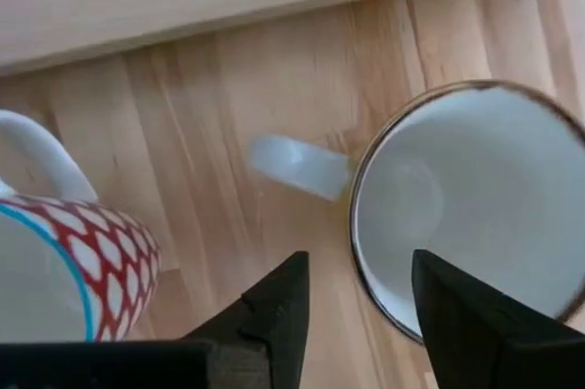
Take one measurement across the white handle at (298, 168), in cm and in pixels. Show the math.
Actual size ≈ 2.7 cm
Opposite edges: (292, 185), (307, 144)
Size in the image = √((307 − 292)² + (185 − 144)²) = 44 px
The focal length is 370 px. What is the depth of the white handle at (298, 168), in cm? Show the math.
Depth = focal length × actual size / size in the image = 370 × 2.7 / 44 = 22.7 cm
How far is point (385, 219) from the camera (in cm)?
23.7
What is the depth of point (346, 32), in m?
0.228
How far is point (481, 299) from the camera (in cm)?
7.5
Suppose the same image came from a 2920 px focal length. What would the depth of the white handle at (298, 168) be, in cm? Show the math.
Depth = focal length × actual size / size in the image = 2920 × 2.7 / 44 = 179.2 cm
